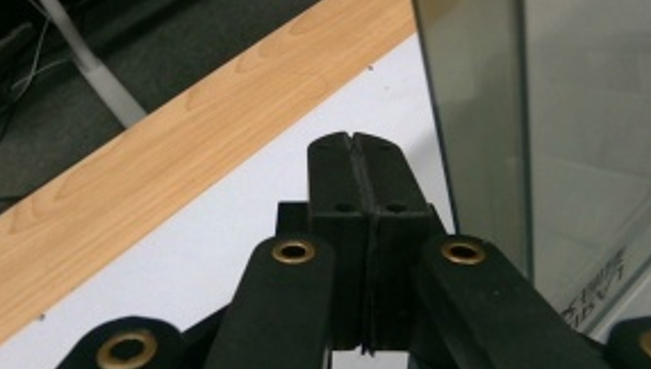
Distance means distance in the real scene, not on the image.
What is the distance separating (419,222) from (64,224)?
0.792 ft

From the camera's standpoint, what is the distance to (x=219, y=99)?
0.311 m

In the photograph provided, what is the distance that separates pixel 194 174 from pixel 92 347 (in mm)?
220

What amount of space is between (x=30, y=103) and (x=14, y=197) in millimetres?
372

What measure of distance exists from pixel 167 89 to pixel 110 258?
124.4cm

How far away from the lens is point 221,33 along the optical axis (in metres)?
1.534

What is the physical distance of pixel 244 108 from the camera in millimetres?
302

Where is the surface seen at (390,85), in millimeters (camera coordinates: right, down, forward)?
(34, -52, 263)

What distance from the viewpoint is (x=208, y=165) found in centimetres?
27.7

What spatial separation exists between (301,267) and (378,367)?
0.379 ft

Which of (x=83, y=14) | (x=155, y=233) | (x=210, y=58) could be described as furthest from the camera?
(x=83, y=14)

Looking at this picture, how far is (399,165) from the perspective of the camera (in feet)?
0.343

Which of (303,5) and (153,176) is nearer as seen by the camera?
(153,176)

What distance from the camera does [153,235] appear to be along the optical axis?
0.747 feet

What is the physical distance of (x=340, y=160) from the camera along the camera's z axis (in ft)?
0.352

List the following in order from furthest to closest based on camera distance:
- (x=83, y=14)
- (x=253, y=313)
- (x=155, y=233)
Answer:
(x=83, y=14) > (x=155, y=233) > (x=253, y=313)

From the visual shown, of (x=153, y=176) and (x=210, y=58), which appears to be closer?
(x=153, y=176)

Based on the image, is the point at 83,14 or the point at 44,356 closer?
the point at 44,356

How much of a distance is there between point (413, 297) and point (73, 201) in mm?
247

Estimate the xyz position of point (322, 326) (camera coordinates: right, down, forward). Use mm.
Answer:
(0, 18, 62)

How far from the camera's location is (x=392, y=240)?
86 mm

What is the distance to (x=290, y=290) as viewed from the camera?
0.226 ft

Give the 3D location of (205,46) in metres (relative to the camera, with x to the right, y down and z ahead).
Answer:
(-0.364, -0.418, 1.502)
